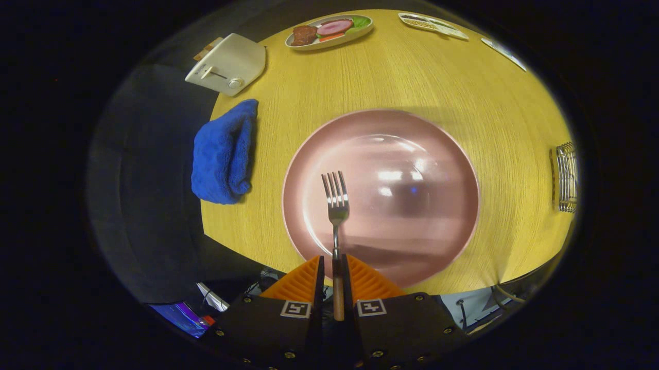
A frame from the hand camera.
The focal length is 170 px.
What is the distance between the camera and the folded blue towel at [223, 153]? 187 millimetres
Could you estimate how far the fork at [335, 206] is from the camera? 173 millimetres
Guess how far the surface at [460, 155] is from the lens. 111 millimetres
